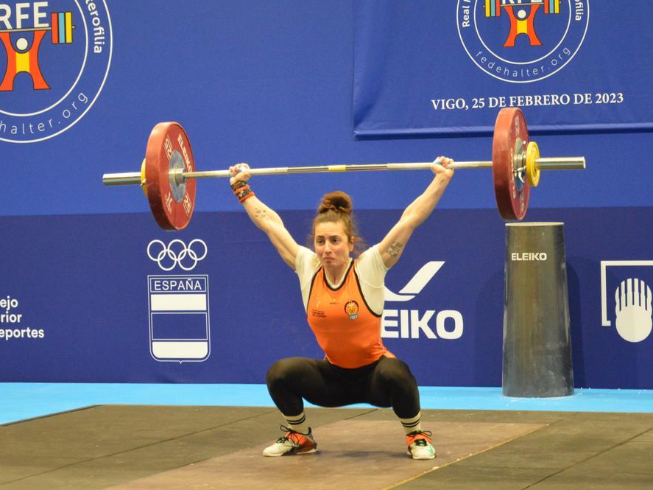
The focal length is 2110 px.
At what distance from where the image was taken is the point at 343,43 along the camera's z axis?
12.5 m

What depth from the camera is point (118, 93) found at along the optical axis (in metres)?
13.1

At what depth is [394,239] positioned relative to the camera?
827 cm

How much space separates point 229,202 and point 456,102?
1623 mm

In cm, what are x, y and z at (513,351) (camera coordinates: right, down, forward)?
(102, 58, 1149)

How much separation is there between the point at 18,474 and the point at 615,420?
2.95 meters

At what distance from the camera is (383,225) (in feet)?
40.6

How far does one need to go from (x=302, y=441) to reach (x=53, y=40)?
17.8 ft

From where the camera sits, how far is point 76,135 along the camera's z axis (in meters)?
13.2

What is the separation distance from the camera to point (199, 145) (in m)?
12.9

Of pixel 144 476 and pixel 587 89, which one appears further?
pixel 587 89

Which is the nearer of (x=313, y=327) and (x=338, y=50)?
(x=313, y=327)

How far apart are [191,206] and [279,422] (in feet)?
3.69

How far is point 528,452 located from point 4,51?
613cm

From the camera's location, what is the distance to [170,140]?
9.20m

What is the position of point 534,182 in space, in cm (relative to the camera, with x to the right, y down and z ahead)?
(85, -26, 865)

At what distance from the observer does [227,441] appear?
922cm

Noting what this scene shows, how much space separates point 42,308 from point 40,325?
4.3 inches

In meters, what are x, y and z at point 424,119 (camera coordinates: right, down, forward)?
(0.56, -0.72, 12.13)

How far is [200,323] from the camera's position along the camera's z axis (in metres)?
13.0
